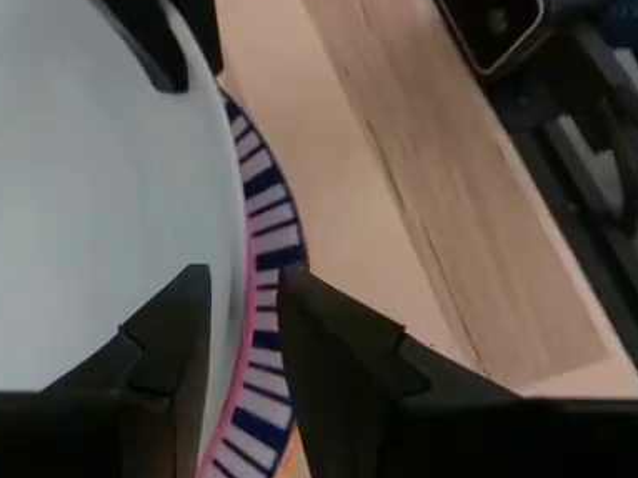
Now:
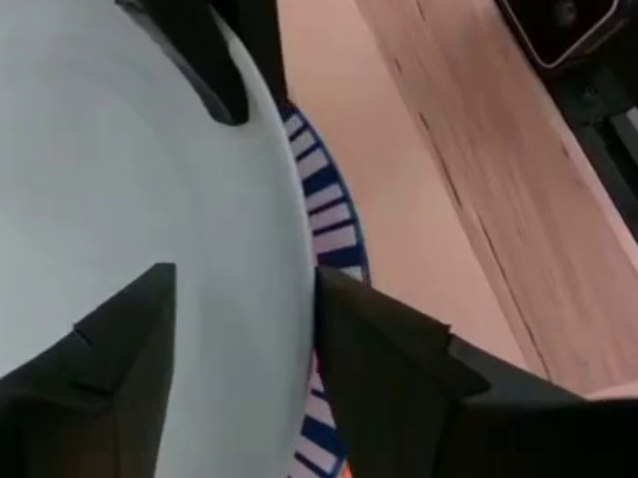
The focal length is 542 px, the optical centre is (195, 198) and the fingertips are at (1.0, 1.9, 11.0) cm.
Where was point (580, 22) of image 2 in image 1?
[511, 30]
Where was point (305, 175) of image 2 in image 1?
[248, 176]
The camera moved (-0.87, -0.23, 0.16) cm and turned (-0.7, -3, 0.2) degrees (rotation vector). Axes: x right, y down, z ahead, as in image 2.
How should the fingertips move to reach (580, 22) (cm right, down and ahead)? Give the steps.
Match in image 1: (511, 30)
Lens distortion: small
With the camera's turn undone = (511, 30) rotated by (0.7, 3, -0.2) degrees = (551, 16)
Shift in x = 551 - 580 = -29 px
Pixels from centre = 551 - 195 = 356 px
Depth = (focal length * move right - pixels from centre * move ahead) / shift = (542 * (-0.87) - 356 * 0.16) / (-29) = (-471.54 - 56.96) / (-29) = -528.5 / (-29) = 18.2 cm
Right of the camera: about 13.1 cm
Down from the camera: about -6.0 cm
Offset = (right, down, depth) - fingertips = (13.1, -6.0, 18.2) - (1.0, 1.9, 11.0) = (12.1, -7.9, 7.2) cm
Between the fingers? no
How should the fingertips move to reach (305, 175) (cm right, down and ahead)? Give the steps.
Match in image 1: (248, 176)
Lens distortion: small
With the camera's turn undone = (248, 176) rotated by (0.7, 3, -0.2) degrees = (277, 169)
Shift in x = 277 - 305 = -28 px
Pixels from centre = 277 - 195 = 82 px
Depth = (focal length * move right - pixels from centre * move ahead) / shift = (542 * (-0.87) - 82 * 0.16) / (-28) = (-471.54 - 13.12) / (-28) = -484.66 / (-28) = 17.3 cm
Right of the camera = (x - centre x) * depth / focal length = (305 - 195) * 17.3 / 542 = 3.5 cm
Down from the camera = (y - centre y) * depth / focal length = (175 - 198) * 17.3 / 542 = -0.7 cm
Offset = (right, down, depth) - fingertips = (3.5, -0.7, 17.3) - (1.0, 1.9, 11.0) = (2.5, -2.6, 6.3) cm
Between the fingers? no
